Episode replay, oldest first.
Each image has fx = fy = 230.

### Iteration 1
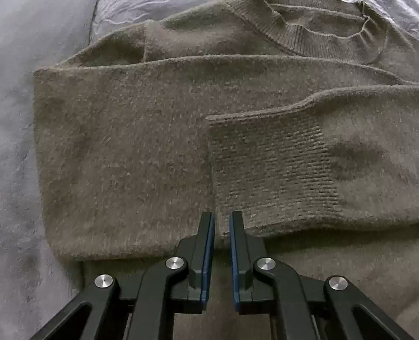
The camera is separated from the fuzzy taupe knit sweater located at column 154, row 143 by 14.1 cm.
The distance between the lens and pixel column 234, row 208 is 13.1 cm.

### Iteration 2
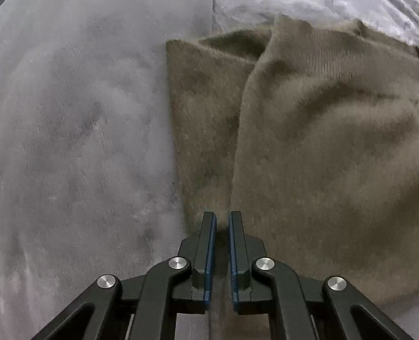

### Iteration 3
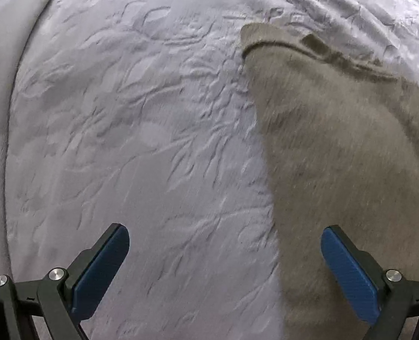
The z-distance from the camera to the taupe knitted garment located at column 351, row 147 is 15.2 cm.
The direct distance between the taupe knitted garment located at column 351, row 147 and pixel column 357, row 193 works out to 3.5 cm.
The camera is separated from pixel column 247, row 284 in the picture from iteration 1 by 7.4 cm.
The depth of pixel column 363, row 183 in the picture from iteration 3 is 14.7 cm.

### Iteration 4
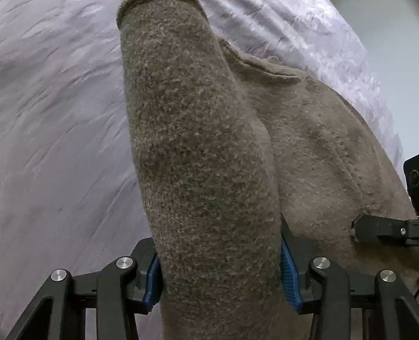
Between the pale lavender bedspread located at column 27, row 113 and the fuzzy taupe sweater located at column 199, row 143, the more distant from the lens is the pale lavender bedspread.
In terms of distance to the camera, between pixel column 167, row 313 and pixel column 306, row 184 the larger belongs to pixel column 306, row 184.
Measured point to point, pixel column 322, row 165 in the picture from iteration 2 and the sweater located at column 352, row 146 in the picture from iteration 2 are 3.3 cm apart.
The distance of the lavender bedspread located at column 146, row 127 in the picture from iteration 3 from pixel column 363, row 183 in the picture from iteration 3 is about 17.0 cm.
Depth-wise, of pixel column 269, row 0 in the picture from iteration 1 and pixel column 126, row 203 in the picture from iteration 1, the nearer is pixel column 126, row 203 in the picture from iteration 1.
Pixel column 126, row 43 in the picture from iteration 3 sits 18.6 cm from the camera.
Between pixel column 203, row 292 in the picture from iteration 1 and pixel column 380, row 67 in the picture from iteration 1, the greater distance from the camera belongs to pixel column 380, row 67 in the picture from iteration 1.
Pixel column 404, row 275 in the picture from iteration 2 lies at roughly 12.3 cm from the camera.
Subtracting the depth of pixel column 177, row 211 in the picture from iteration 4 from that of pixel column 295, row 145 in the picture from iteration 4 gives 6.2 cm.
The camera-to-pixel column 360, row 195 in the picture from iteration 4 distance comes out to 13.0 cm.
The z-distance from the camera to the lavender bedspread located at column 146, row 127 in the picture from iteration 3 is 17.0 cm.
